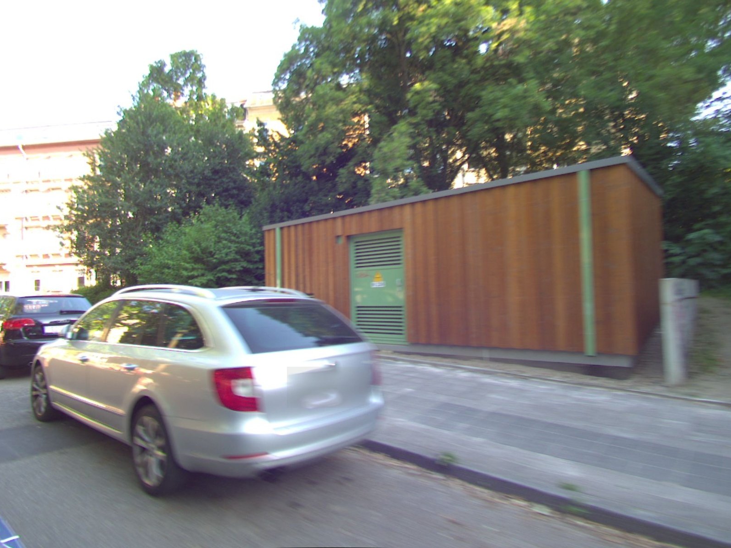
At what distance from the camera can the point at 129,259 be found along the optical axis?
1663cm

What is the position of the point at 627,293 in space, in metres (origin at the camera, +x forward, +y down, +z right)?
(6.62, 0.27, 3.63)

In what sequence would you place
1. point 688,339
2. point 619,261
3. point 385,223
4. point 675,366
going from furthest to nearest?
point 385,223 → point 688,339 → point 619,261 → point 675,366

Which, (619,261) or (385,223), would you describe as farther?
(385,223)

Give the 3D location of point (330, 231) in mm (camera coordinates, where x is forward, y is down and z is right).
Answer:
(10158, -915, -802)

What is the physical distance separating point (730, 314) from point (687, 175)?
483 centimetres

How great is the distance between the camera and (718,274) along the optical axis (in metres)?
10.2

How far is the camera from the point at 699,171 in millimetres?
12641

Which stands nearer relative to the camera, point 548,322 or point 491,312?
point 548,322

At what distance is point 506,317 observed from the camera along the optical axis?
25.0ft

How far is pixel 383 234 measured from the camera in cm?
937

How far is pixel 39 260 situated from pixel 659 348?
47.4 m

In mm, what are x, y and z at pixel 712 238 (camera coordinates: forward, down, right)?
(10770, -785, 7737)

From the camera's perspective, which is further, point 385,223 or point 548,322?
point 385,223

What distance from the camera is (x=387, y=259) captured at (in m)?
9.40

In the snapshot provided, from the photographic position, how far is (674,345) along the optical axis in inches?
286

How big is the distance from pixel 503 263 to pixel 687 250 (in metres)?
5.85

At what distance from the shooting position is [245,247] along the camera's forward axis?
1309 cm

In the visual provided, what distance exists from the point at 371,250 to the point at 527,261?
10.7 ft

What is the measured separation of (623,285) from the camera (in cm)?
662

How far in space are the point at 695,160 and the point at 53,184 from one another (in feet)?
154

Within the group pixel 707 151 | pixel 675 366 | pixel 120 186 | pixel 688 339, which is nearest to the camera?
pixel 675 366

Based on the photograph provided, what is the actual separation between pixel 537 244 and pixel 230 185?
14585 mm
